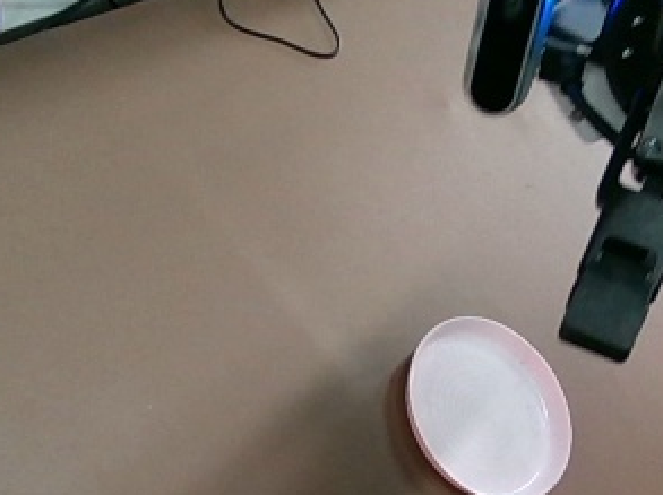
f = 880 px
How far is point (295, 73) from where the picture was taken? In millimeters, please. 929 mm
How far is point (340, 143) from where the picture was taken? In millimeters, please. 909 mm
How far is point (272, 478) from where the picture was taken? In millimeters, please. 682 mm
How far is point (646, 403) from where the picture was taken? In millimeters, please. 932 mm
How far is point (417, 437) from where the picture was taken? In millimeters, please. 755 mm
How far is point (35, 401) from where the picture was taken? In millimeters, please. 631 mm
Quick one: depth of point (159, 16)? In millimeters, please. 879 mm
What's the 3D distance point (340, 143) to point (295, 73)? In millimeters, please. 87 mm
